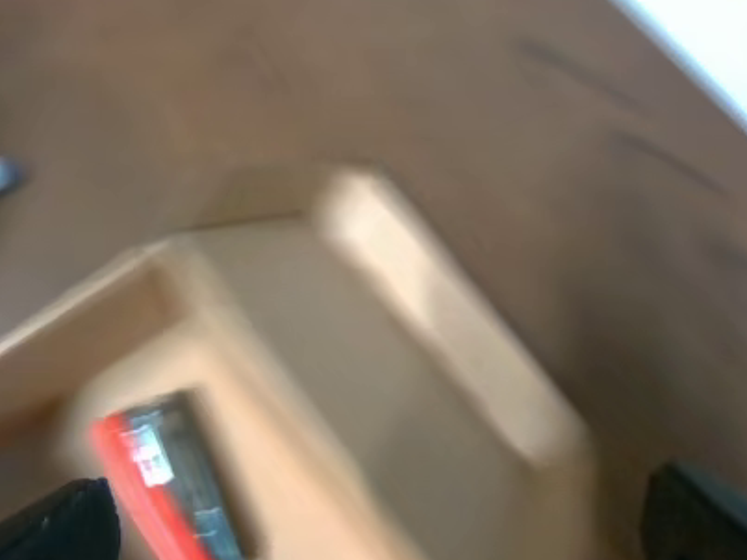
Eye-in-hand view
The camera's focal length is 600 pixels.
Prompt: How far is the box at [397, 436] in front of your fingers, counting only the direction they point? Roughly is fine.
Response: Something like 0.15 m.

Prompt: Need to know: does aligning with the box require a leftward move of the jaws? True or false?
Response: false

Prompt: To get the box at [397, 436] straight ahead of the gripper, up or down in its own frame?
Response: It's down in the gripper's frame.

